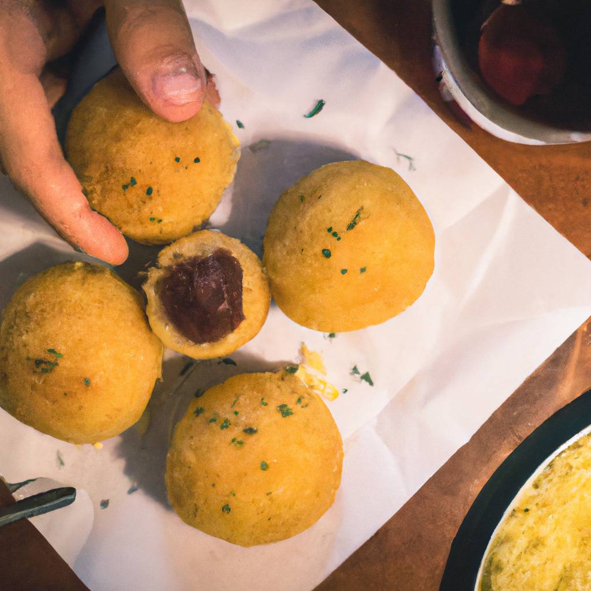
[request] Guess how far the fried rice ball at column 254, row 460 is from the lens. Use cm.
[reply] 17.0cm
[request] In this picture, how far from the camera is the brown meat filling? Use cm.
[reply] 16.3cm
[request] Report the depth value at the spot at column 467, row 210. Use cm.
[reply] 19.7cm
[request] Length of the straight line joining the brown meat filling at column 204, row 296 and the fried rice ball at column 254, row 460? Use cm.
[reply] 4.5cm
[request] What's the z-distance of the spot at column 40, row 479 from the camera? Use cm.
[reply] 19.1cm
